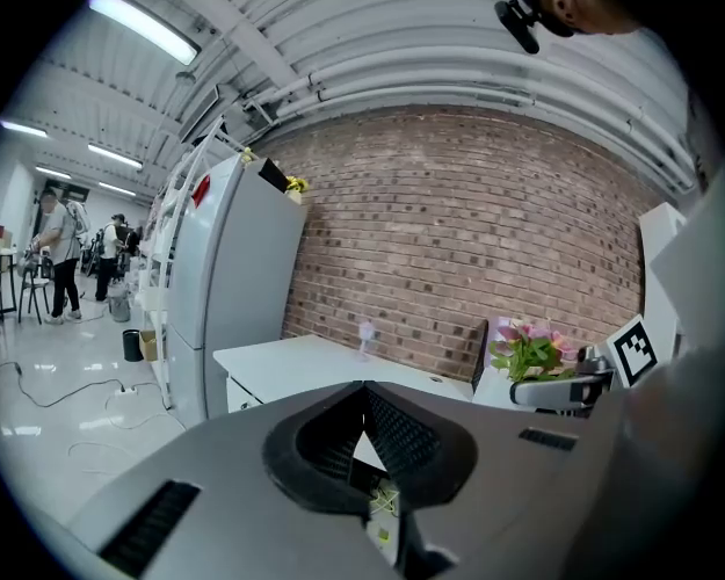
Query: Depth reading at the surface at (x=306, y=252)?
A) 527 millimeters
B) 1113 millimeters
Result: B) 1113 millimeters
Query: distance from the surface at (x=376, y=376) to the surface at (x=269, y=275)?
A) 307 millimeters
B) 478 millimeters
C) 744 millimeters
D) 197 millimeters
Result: C) 744 millimeters
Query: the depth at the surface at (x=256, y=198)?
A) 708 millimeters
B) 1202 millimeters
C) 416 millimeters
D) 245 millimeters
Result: A) 708 millimeters
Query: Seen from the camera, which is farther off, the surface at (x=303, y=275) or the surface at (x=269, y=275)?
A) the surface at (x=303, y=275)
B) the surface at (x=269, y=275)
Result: A) the surface at (x=303, y=275)
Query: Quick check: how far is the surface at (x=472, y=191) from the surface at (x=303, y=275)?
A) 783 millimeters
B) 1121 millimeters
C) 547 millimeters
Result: B) 1121 millimeters
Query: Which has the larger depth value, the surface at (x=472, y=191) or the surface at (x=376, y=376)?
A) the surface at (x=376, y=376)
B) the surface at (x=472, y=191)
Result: B) the surface at (x=472, y=191)
